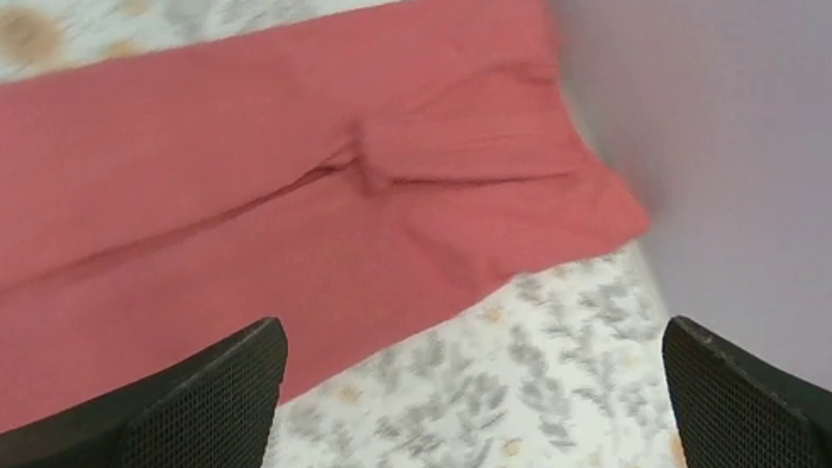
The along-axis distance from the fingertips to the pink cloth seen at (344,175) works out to twenty-seven centimetres.
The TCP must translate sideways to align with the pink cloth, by ten centimetres left.
